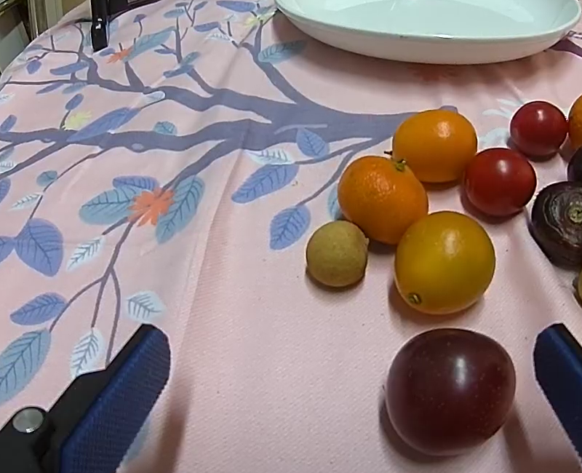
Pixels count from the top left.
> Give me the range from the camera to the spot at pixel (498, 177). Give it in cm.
Roughly 17.3 cm.
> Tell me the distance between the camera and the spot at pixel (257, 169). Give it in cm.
Its depth is about 22.7 cm.
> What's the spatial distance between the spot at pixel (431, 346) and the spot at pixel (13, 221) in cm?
Estimated: 24.0 cm.
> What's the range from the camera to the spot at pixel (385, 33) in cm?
About 24.0 cm from the camera.
